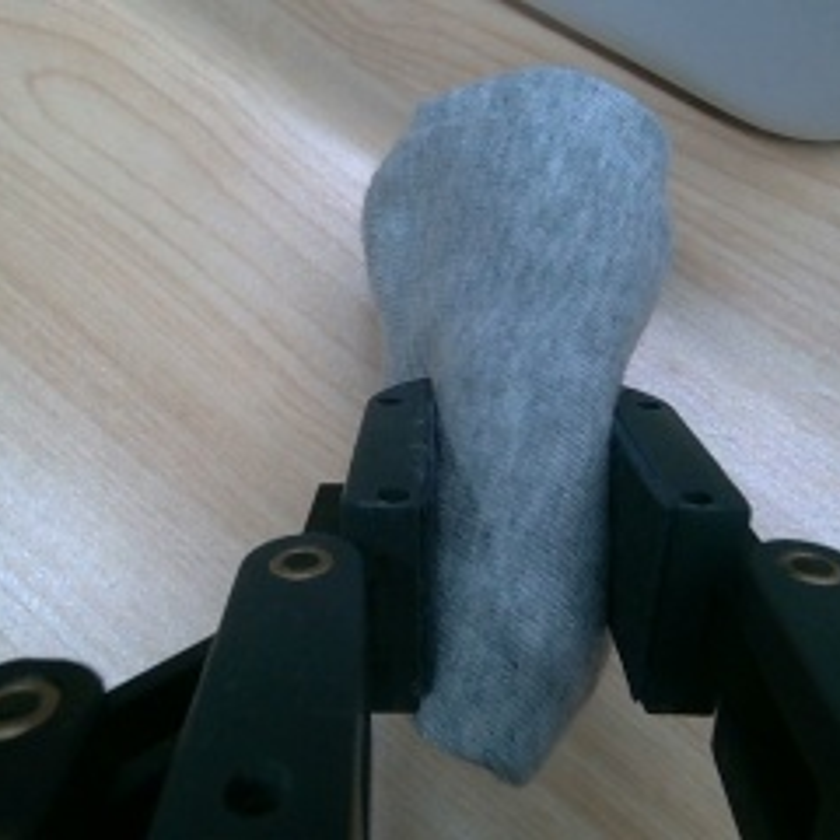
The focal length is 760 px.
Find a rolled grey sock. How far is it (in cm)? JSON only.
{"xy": [526, 229], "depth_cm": 9.1}
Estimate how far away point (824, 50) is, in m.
0.128
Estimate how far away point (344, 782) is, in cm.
4.8
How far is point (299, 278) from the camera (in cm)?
14.7
